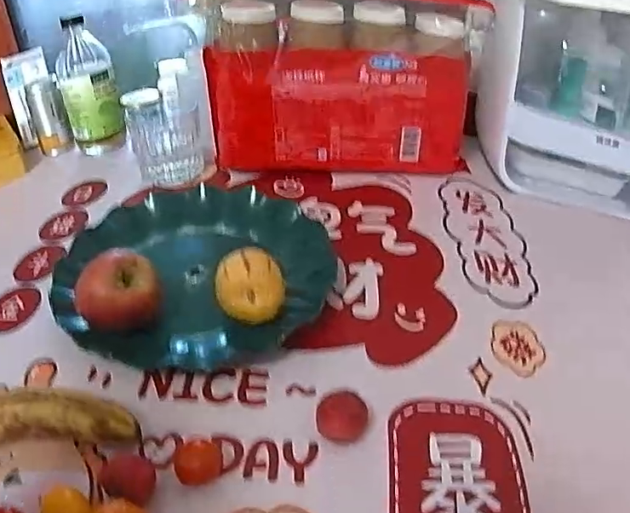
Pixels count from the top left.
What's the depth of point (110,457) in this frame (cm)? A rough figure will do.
Depth: 30 cm.
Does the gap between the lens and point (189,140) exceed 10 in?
yes
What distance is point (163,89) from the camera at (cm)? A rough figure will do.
Point (163,89) sits about 66 cm away.
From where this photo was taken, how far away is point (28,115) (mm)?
Approximately 678 mm.
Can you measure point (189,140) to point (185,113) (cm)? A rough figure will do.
approx 3 cm
